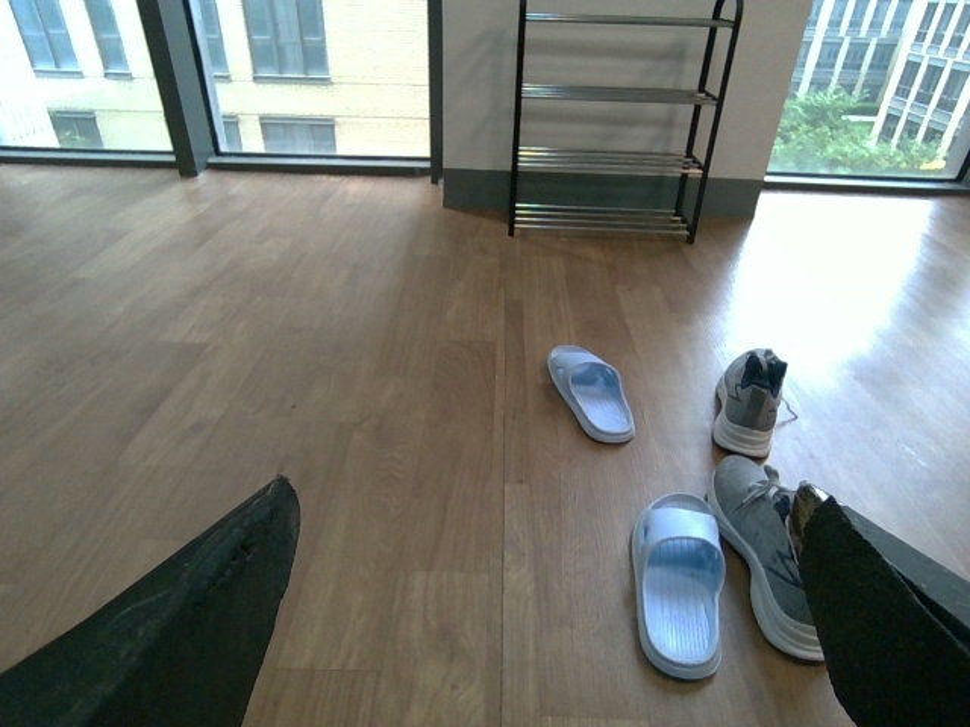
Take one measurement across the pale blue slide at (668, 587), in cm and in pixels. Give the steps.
True size ≈ 9.6 cm
Edge pixels: (638, 590), (724, 582)
Apparent size = √((724 − 638)² + (590 − 582)²) = 86 px
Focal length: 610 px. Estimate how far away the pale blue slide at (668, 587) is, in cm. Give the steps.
Depth = focal length × true size ÷ apparent size = 610 × 9.6 ÷ 86 = 68.1 cm
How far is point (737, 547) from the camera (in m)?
0.716
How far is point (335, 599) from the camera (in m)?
0.664
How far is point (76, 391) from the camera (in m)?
0.990
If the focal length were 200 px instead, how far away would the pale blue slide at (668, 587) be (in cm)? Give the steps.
Depth = focal length × true size ÷ apparent size = 200 × 9.6 ÷ 86 = 22.3 cm
